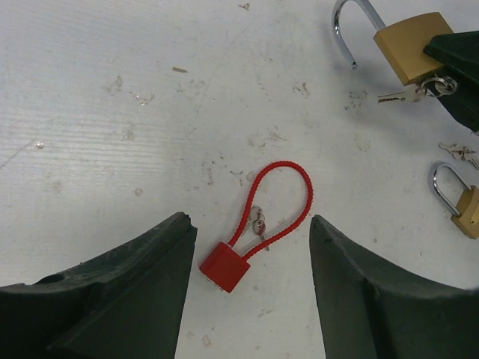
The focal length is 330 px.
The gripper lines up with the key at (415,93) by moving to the right.
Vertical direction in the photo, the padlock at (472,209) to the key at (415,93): up.
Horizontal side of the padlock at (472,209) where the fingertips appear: left
